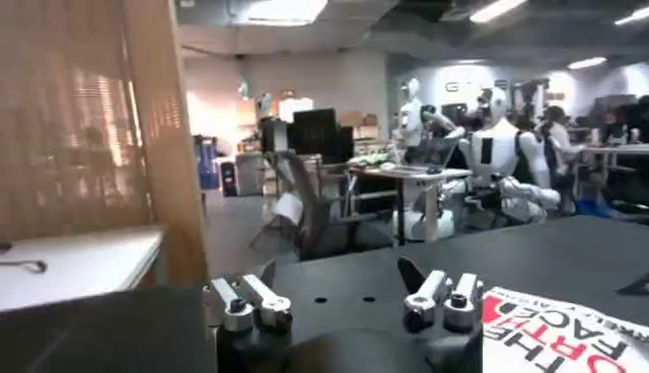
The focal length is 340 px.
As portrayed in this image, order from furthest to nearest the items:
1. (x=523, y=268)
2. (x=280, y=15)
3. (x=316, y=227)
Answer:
(x=280, y=15), (x=316, y=227), (x=523, y=268)

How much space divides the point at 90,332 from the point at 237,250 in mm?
3055

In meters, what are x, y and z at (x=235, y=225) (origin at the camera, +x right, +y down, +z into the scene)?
(-1.155, 0.522, 4.459)

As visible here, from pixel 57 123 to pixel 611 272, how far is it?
162.0 cm

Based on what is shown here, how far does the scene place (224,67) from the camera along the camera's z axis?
6.303m

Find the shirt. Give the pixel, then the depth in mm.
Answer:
(573, 330), 365 mm

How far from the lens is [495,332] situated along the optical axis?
1.211 ft

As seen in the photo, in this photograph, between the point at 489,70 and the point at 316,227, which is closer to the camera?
the point at 316,227

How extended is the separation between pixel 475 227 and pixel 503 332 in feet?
10.063

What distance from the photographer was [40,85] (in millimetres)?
1175

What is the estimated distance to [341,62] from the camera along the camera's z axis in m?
6.327

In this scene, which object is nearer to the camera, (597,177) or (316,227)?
(316,227)

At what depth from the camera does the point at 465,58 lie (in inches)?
240.41

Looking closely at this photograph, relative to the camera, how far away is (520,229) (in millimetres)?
764

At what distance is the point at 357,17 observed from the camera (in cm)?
589.9

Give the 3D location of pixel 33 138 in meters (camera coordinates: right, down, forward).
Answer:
(-1.034, -0.172, 1.190)

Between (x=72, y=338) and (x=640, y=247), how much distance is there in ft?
3.186

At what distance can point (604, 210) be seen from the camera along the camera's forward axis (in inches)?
106.26
